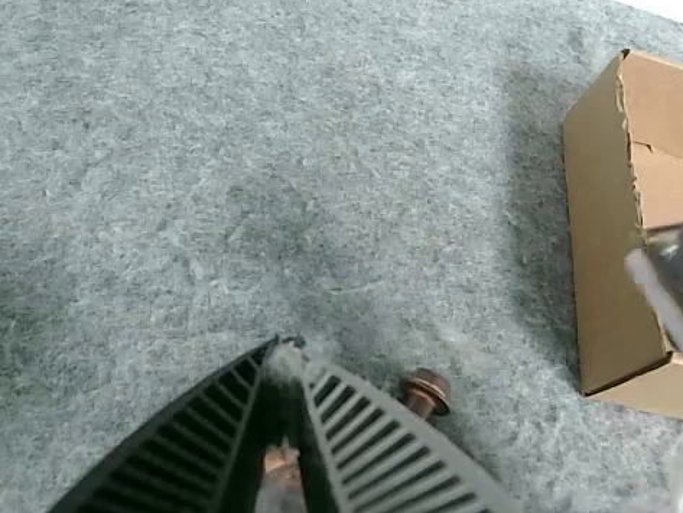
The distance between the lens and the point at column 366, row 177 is 28.6 cm.
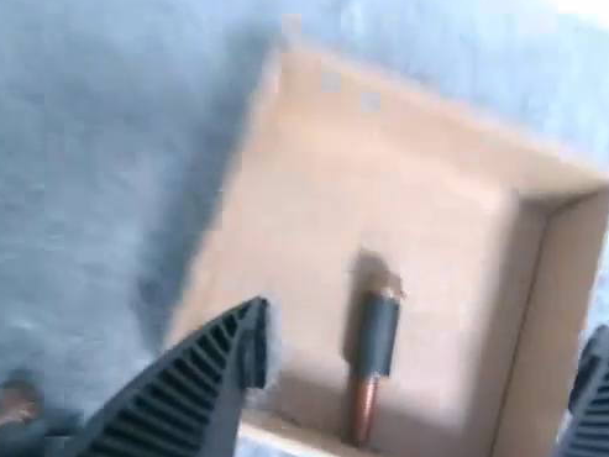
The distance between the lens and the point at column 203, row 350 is 10.8 cm.
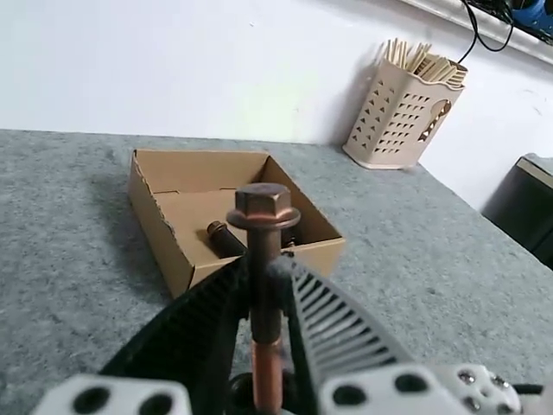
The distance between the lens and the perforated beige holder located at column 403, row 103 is 56.0 cm.
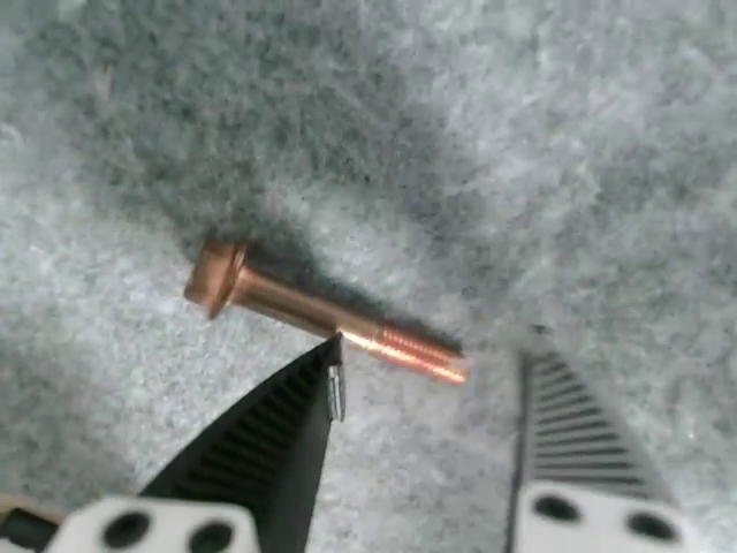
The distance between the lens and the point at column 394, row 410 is 14.2 cm.
